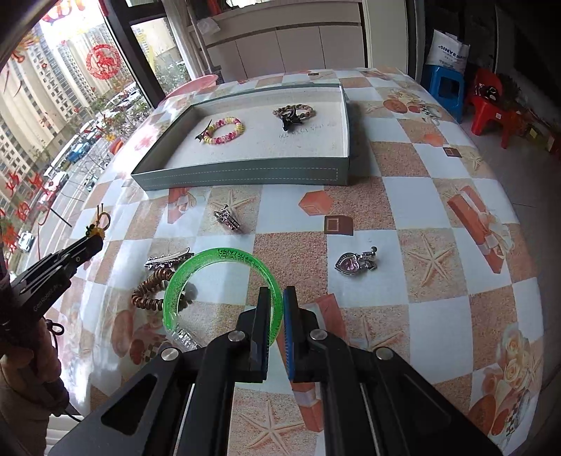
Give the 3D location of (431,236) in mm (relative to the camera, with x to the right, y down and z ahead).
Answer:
(139, -2, 155)

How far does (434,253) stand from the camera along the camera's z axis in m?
0.15

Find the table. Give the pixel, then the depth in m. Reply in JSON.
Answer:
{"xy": [403, 182], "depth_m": 0.190}

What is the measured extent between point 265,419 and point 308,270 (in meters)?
0.12

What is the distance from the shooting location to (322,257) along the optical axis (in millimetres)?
171

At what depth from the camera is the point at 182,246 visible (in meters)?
0.21

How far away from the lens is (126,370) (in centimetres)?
14.8

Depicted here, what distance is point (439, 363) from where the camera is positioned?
0.10 metres

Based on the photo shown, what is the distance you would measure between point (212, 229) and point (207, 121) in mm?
260

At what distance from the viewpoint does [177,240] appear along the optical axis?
21.4 cm

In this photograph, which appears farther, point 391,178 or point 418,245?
point 391,178

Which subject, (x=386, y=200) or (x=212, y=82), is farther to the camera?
(x=212, y=82)

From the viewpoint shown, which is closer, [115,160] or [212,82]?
[115,160]

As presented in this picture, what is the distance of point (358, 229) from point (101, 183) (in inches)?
18.76

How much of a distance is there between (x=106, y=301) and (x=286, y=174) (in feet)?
0.85

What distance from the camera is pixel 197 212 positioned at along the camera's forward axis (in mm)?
229

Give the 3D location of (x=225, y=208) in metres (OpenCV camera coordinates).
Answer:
(-0.051, -0.032, 0.221)

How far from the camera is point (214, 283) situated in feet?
0.59

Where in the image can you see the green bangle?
[223,256]
